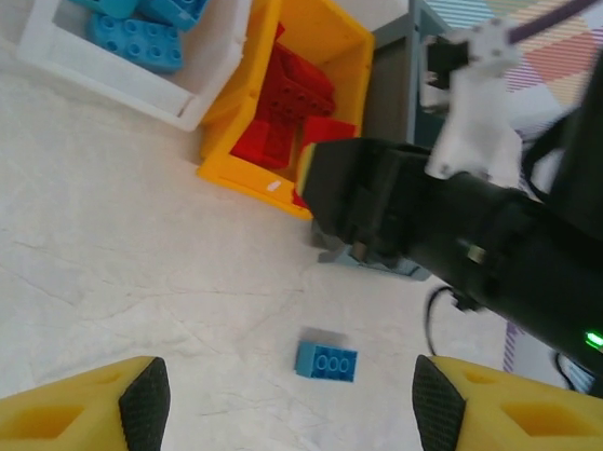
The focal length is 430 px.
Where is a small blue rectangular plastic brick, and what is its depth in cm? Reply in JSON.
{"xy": [319, 361], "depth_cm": 40.8}
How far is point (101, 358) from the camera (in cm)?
29.5
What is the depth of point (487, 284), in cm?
19.3
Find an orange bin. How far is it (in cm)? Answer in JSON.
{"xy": [321, 32], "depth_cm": 38.9}
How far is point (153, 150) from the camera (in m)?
0.331
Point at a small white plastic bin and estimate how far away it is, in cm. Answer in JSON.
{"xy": [54, 44], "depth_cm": 25.2}
